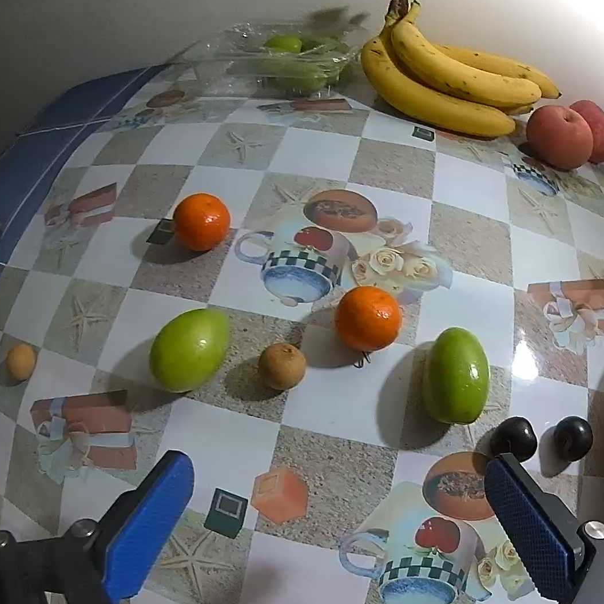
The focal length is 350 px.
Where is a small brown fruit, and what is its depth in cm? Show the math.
Pixel: (280, 366)
Edge pixels: (282, 342), (282, 392)
Span in pixels = 392 − 342 = 50 px
True span ≈ 2.6 cm
Depth = focal length × true span / span in pixels = 350 × 2.6 / 50 = 18.2 cm
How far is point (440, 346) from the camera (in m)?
0.177
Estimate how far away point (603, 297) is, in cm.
22.3
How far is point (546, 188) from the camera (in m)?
0.259
